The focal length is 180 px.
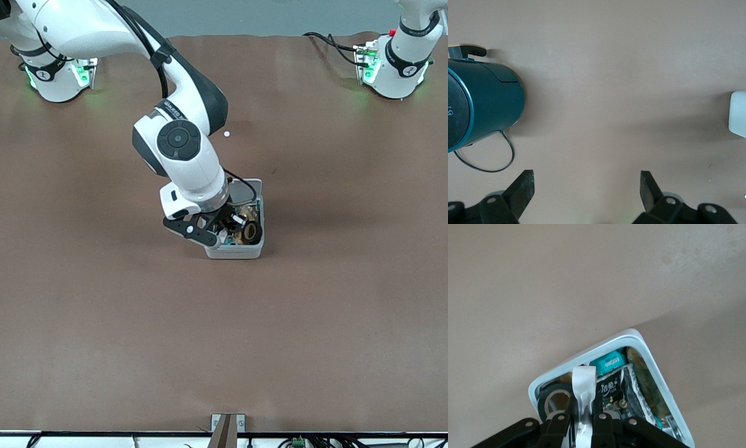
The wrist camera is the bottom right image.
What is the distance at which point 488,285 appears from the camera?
0.339 m

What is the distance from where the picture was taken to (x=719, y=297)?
26.0 centimetres

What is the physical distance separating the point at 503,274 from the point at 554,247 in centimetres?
11.2

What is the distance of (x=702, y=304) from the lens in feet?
0.873

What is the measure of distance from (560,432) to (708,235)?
305 millimetres

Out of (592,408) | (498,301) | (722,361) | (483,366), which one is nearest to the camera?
(592,408)

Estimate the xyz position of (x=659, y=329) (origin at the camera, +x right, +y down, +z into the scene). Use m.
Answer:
(0.096, -0.011, 0.285)

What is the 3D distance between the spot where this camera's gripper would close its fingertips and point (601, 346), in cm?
5.6

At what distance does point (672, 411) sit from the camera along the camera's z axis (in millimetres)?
180

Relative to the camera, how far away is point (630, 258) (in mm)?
279

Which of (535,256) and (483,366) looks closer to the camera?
(535,256)

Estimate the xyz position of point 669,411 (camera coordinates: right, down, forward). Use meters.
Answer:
(0.074, 0.077, 0.186)

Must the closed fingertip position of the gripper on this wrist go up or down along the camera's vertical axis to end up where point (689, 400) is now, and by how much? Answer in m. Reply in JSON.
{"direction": "down", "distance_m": 0.043}

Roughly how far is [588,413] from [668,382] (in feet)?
0.650

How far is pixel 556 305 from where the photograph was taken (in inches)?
12.41

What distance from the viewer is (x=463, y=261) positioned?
1.127 ft

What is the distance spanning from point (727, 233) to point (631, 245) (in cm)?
13.1

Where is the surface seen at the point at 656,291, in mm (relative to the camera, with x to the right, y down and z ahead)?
(89, -69, 278)

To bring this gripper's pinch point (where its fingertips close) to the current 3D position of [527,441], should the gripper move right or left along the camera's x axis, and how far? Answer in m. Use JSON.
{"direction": "left", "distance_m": 0.030}

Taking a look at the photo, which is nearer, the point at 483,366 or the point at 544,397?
the point at 544,397

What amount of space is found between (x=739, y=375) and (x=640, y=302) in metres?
0.185

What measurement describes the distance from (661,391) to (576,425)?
0.091m

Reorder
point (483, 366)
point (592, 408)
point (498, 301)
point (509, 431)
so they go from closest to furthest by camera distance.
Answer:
point (509, 431)
point (592, 408)
point (498, 301)
point (483, 366)

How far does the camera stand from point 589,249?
290mm

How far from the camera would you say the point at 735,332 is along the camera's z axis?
262 millimetres

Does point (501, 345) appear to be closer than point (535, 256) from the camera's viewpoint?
No

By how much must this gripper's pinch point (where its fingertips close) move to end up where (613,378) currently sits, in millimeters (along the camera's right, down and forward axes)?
(27, -16, 24)
